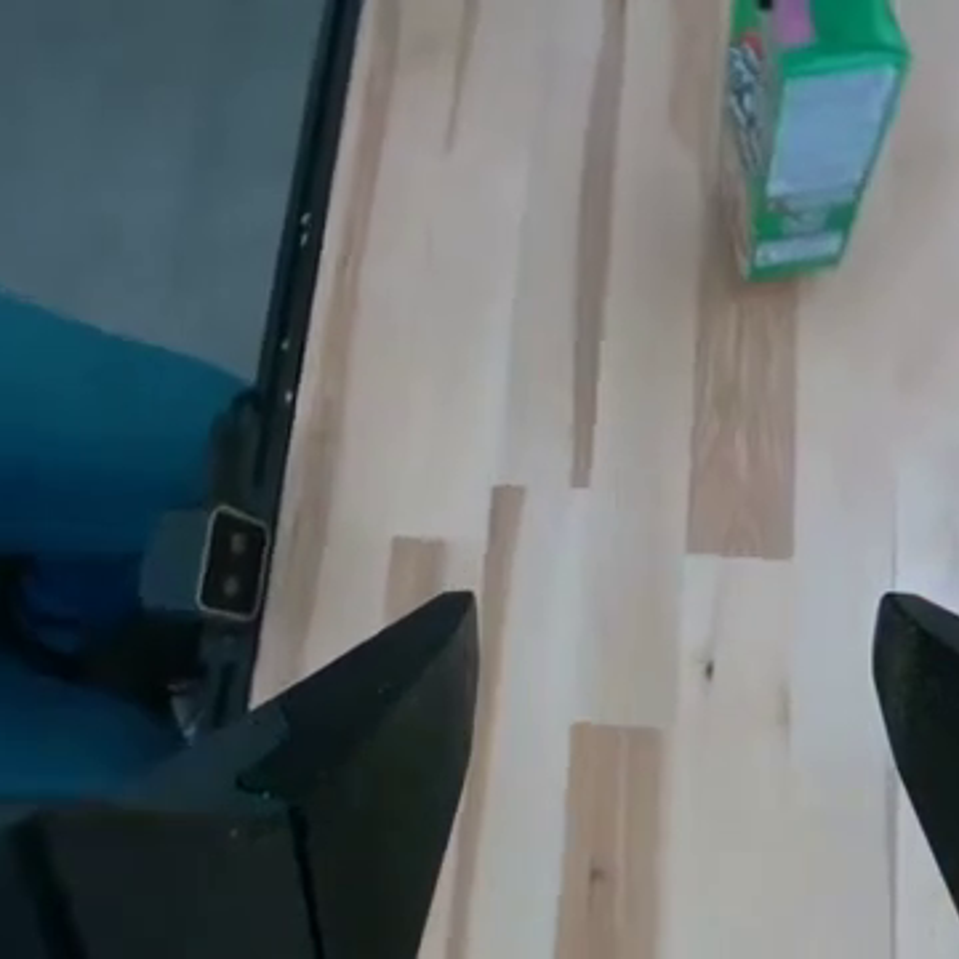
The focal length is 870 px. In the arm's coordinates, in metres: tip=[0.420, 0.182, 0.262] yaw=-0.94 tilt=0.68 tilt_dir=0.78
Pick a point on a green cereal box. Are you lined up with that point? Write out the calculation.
Green cereal box: pixel (819, 54)
Where the gripper would land if lowered straight down: (700, 729)
Offset right in the picture ≈ 0.044 m
Offset up in the picture ≈ 0.203 m
Picture right, in the arm's axes = (cos(yaw), sin(yaw)) = (cos(-0.94), sin(-0.94)) = (0.590, -0.808)
Picture up, in the arm's axes = (-sin(yaw), cos(yaw)) = (0.808, 0.590)
Move = offset right × picture right + offset up × picture up = 0.044 × (0.590, -0.808) + 0.203 × (0.808, 0.590) = (0.190, 0.084) m
Target = tip + move = (0.420, 0.182) + (0.190, 0.084) = (0.610, 0.266) m
Length of the move = √(0.190² + 0.084²) = 0.208 m
Lined up (within 0.02 m)? 0.208 ≥ 0.02, so no
